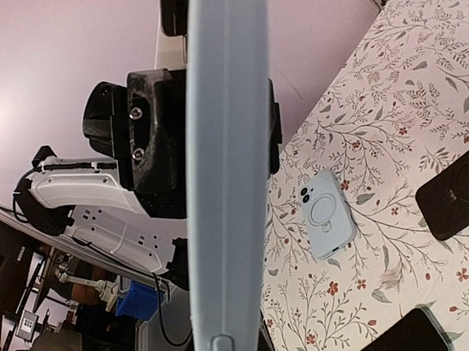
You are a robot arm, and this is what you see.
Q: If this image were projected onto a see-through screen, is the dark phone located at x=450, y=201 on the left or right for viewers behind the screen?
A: left
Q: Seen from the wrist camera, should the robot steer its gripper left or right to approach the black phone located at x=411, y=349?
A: right
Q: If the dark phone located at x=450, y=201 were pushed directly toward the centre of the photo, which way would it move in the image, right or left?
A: left
